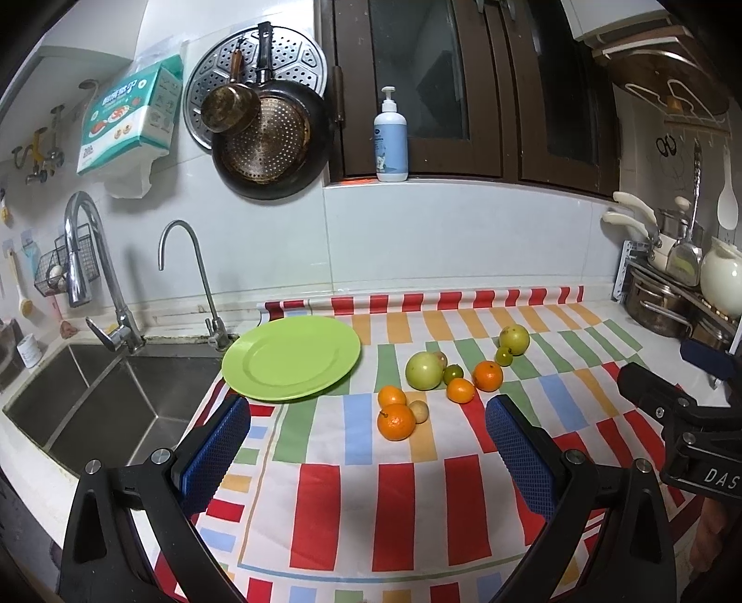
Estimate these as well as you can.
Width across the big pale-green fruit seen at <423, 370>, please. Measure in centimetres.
around 5.0 cm
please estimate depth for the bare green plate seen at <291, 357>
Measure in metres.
around 0.433 m
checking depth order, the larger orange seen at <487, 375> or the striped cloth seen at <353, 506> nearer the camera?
the striped cloth
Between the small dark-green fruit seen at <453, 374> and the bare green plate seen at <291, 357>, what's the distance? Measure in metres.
around 0.245 m
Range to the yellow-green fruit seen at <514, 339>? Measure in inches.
around 15.2 in
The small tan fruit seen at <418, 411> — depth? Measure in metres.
around 0.306 m
